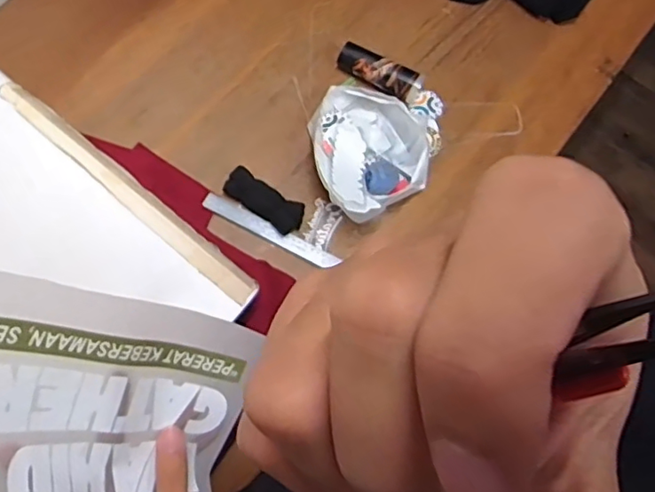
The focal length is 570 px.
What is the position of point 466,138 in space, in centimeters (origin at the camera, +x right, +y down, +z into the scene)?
(22.3, -17.5, 93.9)

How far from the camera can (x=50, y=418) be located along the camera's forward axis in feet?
1.01

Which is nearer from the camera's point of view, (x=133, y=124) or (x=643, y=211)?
(x=133, y=124)

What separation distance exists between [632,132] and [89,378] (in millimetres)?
1938

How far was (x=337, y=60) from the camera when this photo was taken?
93.4 cm

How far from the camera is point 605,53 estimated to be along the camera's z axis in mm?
1020

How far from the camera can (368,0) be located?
3.331 feet

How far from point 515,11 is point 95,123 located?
0.75m

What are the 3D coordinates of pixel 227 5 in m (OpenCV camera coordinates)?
(-0.177, -0.429, 0.970)

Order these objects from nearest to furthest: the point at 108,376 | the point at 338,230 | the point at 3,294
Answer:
the point at 3,294 → the point at 108,376 → the point at 338,230

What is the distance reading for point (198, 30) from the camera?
955 millimetres

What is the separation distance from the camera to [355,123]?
2.986ft

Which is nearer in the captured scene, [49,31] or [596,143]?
[49,31]

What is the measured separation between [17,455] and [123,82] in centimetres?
75.3

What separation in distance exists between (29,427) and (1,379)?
0.102 ft

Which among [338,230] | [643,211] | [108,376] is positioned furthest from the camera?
[643,211]

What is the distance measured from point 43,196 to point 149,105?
0.957 ft

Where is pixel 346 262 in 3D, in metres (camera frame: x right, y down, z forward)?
(0.027, 0.023, 0.875)

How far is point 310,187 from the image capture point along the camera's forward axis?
89.0 centimetres

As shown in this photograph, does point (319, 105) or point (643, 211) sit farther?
point (643, 211)

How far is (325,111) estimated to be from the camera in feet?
2.97

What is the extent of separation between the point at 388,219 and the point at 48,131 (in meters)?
0.51

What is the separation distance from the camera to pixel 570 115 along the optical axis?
993mm
